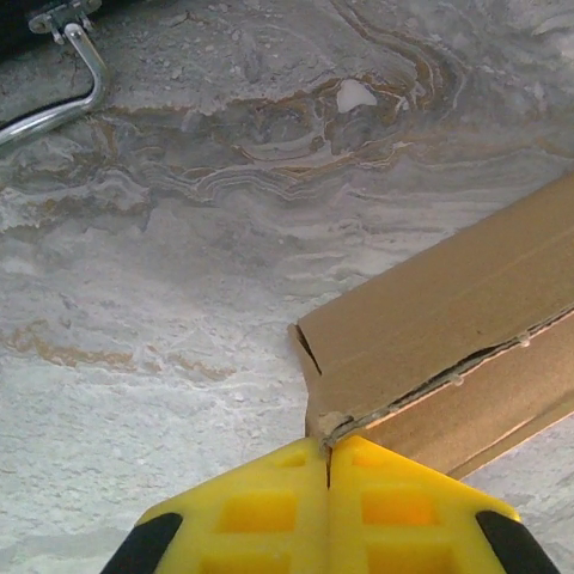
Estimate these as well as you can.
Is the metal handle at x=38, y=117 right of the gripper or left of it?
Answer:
left
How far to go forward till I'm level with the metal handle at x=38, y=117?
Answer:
18 cm
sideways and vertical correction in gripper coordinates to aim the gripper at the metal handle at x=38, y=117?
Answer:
left by 15 cm and up by 5 cm
